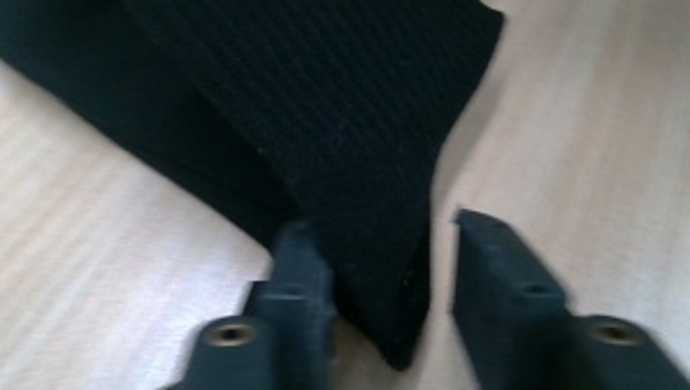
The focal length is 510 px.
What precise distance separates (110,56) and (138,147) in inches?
1.12

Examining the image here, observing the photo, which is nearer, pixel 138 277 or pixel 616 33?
pixel 138 277

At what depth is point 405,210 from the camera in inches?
3.95

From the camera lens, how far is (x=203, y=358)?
60 mm

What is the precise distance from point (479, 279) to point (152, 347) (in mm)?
73

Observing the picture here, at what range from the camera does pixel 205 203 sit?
117 millimetres

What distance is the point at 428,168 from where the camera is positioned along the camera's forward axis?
0.11m

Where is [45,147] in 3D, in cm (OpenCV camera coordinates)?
(-7.9, -1.2, 13.2)

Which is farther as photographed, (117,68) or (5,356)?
(117,68)

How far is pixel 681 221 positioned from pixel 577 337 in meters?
0.10

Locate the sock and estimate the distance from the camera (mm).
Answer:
(314, 87), 95 mm

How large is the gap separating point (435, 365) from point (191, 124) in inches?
3.12

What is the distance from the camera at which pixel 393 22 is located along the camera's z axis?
114mm

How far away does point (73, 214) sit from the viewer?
0.405 feet

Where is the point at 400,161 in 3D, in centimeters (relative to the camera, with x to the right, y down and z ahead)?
(1.1, -0.7, 10.4)

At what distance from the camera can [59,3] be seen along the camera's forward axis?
0.13m

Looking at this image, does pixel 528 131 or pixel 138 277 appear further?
pixel 528 131

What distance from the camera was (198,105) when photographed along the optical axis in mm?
123
